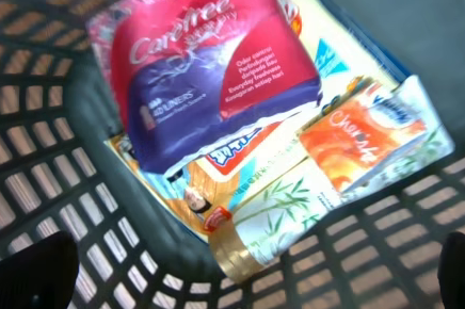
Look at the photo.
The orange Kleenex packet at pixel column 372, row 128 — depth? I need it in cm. 24.4
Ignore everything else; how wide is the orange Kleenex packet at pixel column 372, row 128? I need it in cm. 5.2
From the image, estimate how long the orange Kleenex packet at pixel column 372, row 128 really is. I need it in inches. 3.0
